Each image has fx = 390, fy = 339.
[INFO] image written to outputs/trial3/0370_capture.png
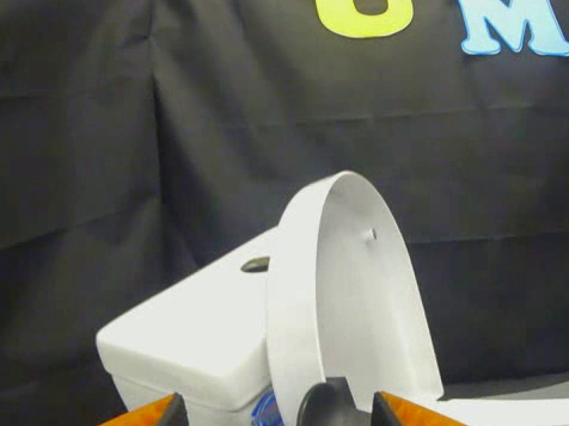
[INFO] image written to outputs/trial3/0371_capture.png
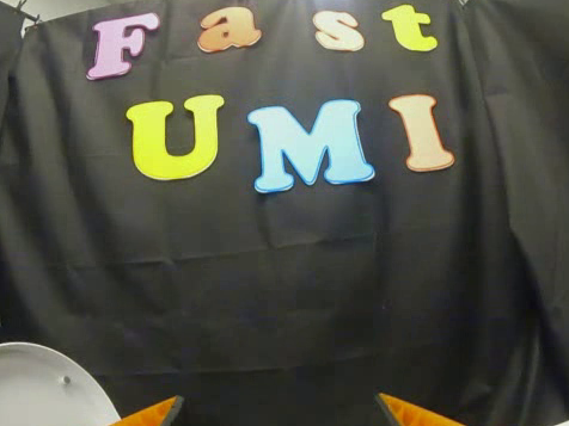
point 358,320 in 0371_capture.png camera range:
103.3 cm
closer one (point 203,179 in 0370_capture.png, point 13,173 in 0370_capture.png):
point 13,173 in 0370_capture.png
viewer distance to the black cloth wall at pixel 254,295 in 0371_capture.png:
105.2 cm
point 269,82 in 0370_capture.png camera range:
104.1 cm
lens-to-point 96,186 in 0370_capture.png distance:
87.9 cm
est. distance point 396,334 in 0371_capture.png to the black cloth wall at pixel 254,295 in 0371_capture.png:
42.4 cm
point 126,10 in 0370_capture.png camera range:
95.7 cm
